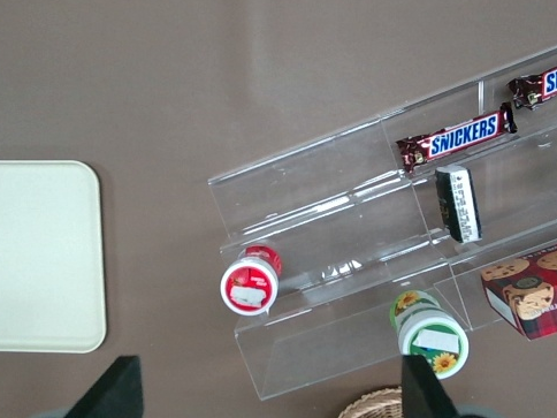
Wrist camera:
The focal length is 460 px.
- How far apart are the spot at pixel (x=312, y=373) and the spot at pixel (x=448, y=291) in real space, point to point? Use centimetres.
- roughly 17.2 cm
- Out of the spot at pixel (x=312, y=373) and the spot at pixel (x=197, y=319), which one is the farther away?
- The spot at pixel (x=197, y=319) is further.
- I'm trying to tell which is farther from the camera, the spot at pixel (x=448, y=291) or the spot at pixel (x=158, y=390).
- The spot at pixel (x=158, y=390) is more distant.
- Tell me the distance between the camera and the spot at pixel (x=330, y=366). Use centimetres.
- Around 49.8 cm.
- how far away is the spot at pixel (x=158, y=390) from the spot at pixel (x=91, y=53)
Use centimetres.
- I'd say 44.9 cm.
- The spot at pixel (x=91, y=53) is how far from the camera? Use centimetres.
- 58.4 cm from the camera.
- What is the distance between the camera and the spot at pixel (x=371, y=157)? Use centimetres.
- I'd say 56.5 cm.
